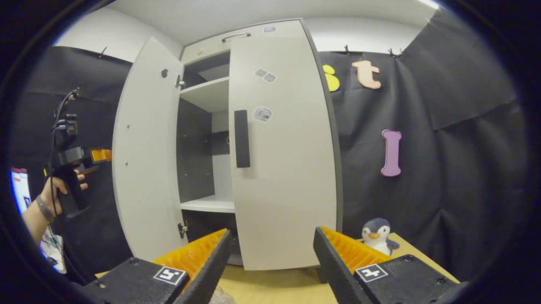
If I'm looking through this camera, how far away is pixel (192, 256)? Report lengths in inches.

3.5 in.

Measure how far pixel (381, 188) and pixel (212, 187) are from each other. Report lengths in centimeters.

90.4 cm.

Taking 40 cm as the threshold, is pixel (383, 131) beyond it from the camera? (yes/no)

Yes.

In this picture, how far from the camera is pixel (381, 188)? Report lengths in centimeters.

82.6 cm.

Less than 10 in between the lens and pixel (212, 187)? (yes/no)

No.

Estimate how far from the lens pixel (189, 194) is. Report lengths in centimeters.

58.0 cm.

